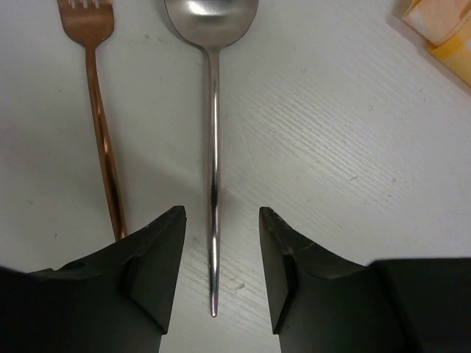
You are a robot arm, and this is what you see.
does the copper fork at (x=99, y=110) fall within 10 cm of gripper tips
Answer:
Yep
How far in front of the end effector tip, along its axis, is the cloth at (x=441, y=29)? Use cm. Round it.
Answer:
8 cm or so.
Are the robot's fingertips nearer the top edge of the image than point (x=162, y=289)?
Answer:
Yep.
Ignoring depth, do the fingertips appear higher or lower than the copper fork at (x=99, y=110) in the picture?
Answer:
In the picture, the fingertips appear lower than the copper fork at (x=99, y=110).
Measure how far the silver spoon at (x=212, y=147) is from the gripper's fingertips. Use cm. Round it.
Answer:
About 4 cm from the silver spoon at (x=212, y=147).
